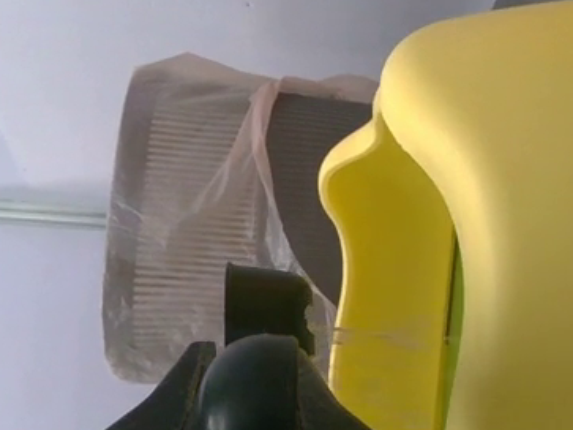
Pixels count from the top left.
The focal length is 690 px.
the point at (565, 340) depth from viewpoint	0.132 meters
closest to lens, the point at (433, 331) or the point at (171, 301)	The point at (433, 331)
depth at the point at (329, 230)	0.466 meters
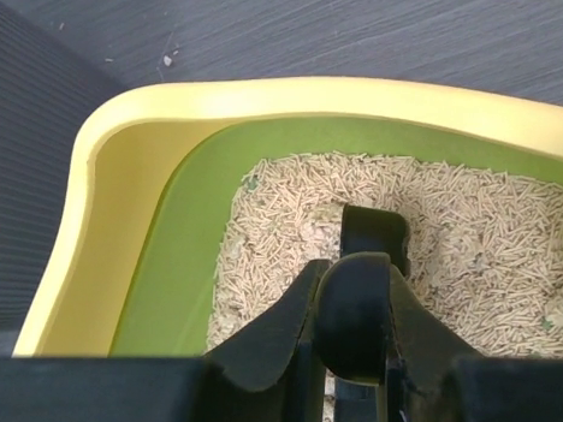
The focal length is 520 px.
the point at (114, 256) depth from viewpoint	0.241 meters
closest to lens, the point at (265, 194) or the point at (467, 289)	The point at (467, 289)
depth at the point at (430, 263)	0.256 meters
